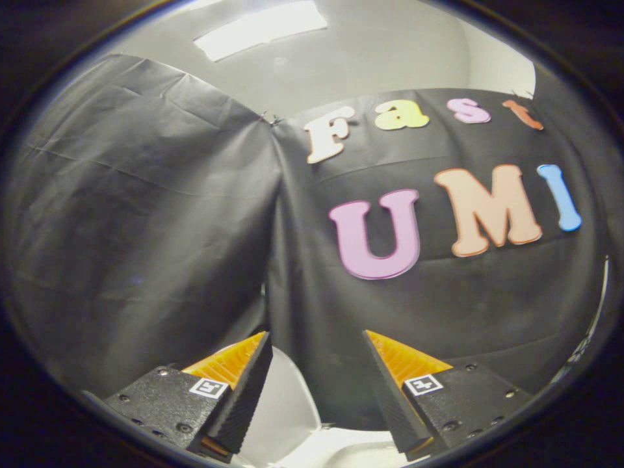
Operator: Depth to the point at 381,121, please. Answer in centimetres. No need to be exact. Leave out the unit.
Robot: 73
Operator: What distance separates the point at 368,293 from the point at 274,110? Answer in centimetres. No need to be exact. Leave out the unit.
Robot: 133
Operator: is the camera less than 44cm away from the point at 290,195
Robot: nope
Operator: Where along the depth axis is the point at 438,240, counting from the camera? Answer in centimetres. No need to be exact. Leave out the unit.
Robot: 51
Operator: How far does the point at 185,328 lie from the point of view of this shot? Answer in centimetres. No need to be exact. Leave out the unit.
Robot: 43
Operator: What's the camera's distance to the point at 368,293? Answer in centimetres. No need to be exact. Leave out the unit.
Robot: 57
